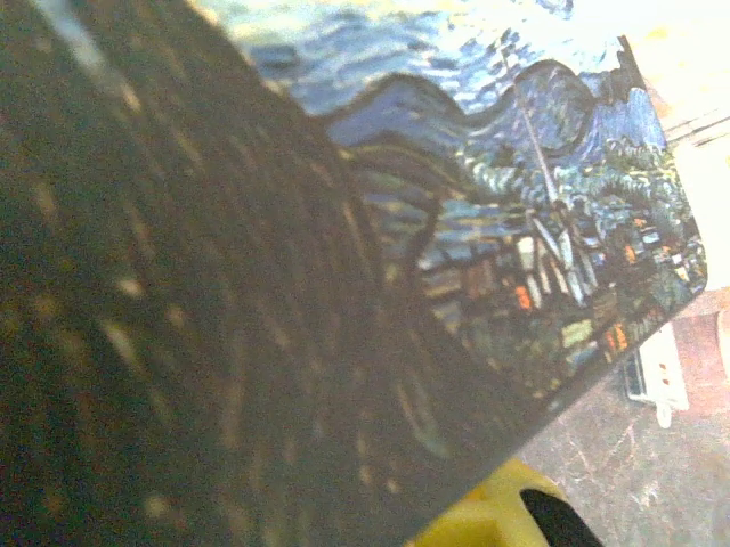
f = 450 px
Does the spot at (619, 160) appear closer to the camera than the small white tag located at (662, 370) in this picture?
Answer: yes
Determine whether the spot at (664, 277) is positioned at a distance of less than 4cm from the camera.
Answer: no
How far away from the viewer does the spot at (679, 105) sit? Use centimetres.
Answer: approx. 54.3cm
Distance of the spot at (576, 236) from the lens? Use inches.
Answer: approx. 2.7in
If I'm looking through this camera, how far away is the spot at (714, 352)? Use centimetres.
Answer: approx. 35.4cm
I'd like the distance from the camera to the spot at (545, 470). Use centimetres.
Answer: approx. 17.0cm
